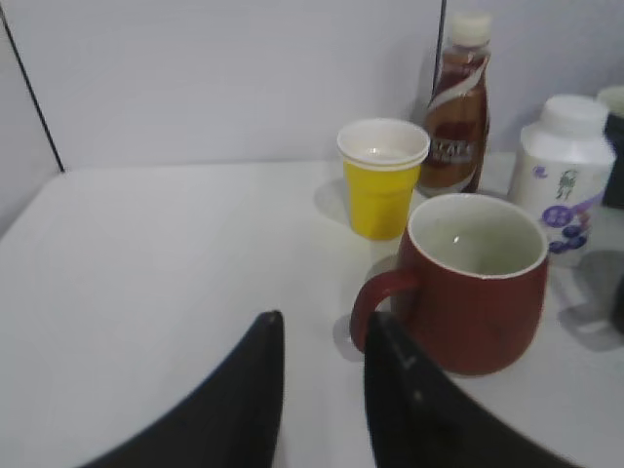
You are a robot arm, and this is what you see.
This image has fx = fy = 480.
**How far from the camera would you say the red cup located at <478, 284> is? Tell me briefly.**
Maybe 254 mm.

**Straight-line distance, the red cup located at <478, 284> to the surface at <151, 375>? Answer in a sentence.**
It's about 204 mm.

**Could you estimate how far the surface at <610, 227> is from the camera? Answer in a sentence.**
It's roughly 405 mm from the lens.

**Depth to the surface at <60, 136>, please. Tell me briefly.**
493 mm, roughly.

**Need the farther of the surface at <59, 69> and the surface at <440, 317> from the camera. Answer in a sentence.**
It's the surface at <59, 69>.

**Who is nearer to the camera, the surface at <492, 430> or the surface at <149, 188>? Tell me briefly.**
The surface at <492, 430>, I think.

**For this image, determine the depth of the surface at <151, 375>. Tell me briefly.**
Approximately 302 mm.

